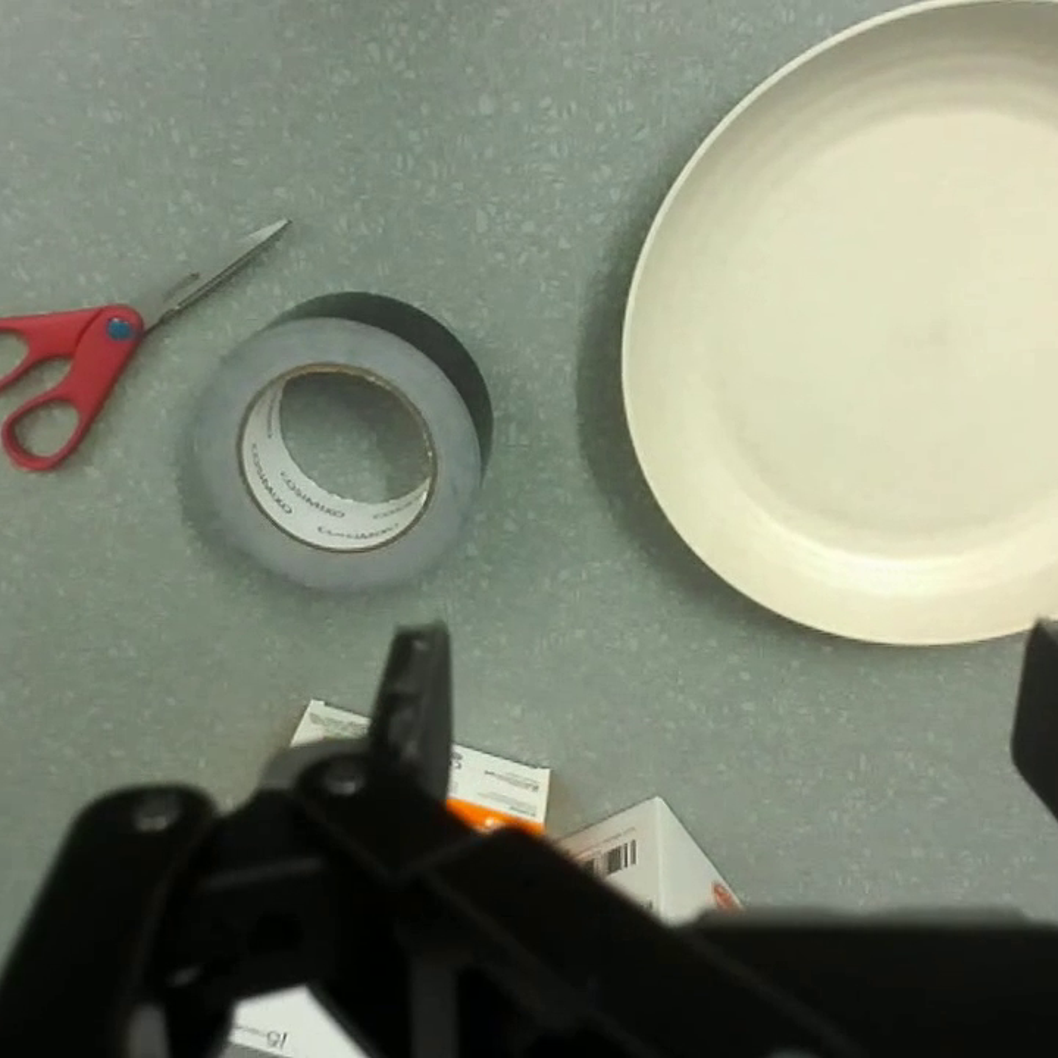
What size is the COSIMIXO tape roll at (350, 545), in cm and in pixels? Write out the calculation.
Actual span ≈ 12.4 cm
Edge pixels: (283, 574), (401, 303)
Span in the image = √((401 − 283)² + (574 − 303)²) = 296 px
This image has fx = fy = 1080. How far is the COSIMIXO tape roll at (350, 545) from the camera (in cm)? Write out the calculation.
Distance = focal length × actual span ÷ span in the image = 1080 × 12.4 ÷ 296 = 45.2 cm
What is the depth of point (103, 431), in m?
0.492
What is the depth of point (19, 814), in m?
0.585
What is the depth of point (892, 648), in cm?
50.0
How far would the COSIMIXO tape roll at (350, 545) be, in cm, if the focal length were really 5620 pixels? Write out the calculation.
Distance = focal length × actual span ÷ span in the image = 5620 × 12.4 ÷ 296 = 235.4 cm
